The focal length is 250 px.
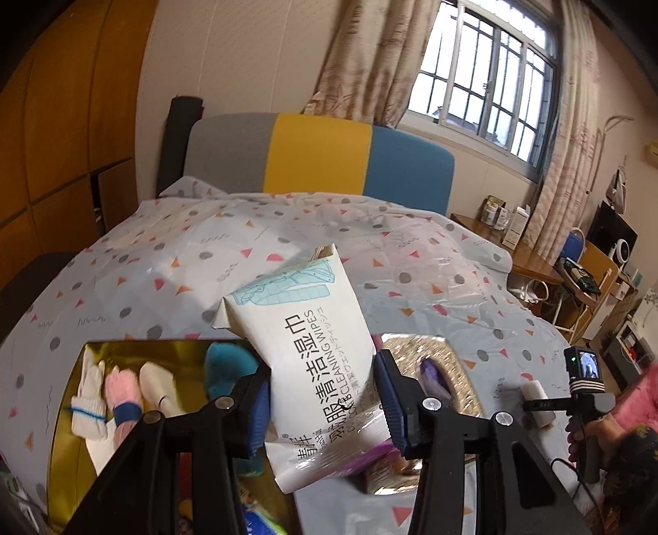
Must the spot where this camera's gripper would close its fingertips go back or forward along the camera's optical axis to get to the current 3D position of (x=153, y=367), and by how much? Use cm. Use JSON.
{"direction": "forward", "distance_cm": 11.2}

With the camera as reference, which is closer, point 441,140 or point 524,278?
point 524,278

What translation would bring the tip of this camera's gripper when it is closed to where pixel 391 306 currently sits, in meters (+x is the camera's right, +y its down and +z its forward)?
(0.131, 0.004, 0.368)

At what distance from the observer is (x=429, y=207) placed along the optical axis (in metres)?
0.944

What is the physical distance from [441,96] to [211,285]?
1488mm

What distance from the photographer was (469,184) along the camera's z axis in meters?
1.170

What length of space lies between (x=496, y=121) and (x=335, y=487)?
1822mm

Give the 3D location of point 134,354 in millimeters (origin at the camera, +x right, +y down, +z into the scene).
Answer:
(-270, 94, 270)

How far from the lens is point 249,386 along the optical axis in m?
0.086

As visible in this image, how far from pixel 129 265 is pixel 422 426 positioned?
1.943ft

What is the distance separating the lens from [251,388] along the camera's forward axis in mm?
85

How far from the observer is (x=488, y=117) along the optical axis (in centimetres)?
101.1

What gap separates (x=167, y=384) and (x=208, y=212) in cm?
58.9

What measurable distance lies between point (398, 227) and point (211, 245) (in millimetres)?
527

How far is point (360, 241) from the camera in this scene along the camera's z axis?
0.708 m

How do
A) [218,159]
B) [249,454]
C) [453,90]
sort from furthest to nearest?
[453,90]
[218,159]
[249,454]

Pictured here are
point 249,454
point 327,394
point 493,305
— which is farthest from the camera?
point 493,305

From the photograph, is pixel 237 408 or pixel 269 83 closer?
pixel 237 408

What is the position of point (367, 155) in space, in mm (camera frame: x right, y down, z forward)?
(156, -505, 869)

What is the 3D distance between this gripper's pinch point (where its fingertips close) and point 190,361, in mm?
259

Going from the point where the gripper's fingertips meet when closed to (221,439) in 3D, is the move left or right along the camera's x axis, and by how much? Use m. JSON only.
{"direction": "left", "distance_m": 0.029}

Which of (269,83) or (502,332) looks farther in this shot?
(269,83)

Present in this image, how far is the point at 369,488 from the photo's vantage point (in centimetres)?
20.1

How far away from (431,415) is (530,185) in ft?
5.880

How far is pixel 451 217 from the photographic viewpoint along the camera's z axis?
4.028ft

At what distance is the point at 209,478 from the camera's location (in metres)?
0.043

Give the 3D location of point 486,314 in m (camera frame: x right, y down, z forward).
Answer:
(0.377, 0.064, 0.509)
